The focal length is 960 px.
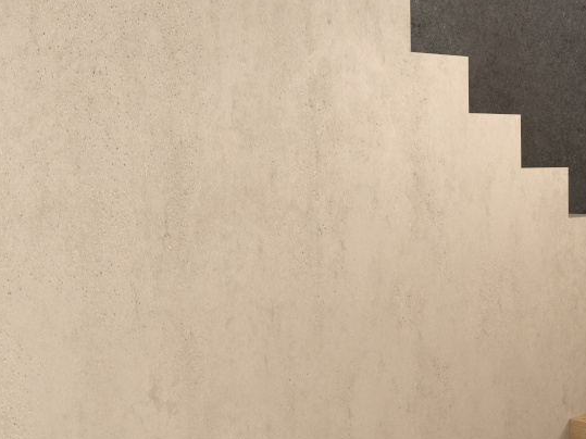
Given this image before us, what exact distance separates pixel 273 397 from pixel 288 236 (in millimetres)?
445

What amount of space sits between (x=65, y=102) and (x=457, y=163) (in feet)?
4.30

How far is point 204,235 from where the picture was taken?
252 cm

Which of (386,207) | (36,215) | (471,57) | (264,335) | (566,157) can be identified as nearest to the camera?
(36,215)

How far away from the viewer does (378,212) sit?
9.40ft

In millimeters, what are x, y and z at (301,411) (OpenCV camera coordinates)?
(25, 541, 2720)

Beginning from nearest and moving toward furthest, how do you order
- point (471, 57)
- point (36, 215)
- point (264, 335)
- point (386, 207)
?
point (36, 215) → point (264, 335) → point (386, 207) → point (471, 57)

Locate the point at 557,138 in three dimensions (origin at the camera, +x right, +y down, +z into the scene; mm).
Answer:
(1263, -387, 4567)

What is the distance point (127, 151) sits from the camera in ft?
7.82

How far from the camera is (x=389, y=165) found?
2.88m

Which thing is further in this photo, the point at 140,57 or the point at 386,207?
the point at 386,207

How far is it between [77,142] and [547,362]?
1872 millimetres

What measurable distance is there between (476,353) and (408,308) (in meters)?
0.35

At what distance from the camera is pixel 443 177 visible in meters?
3.02

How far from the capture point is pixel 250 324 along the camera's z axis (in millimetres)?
2609

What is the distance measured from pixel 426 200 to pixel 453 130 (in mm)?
249

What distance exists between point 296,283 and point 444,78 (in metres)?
0.83

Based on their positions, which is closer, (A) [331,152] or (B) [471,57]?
(A) [331,152]

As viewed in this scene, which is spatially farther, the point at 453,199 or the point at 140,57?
the point at 453,199

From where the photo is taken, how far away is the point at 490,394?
10.4 ft

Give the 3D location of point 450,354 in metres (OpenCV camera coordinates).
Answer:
(0.50, 0.43, 3.06)

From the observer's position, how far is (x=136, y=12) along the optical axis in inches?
93.8

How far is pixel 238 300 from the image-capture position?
8.48ft
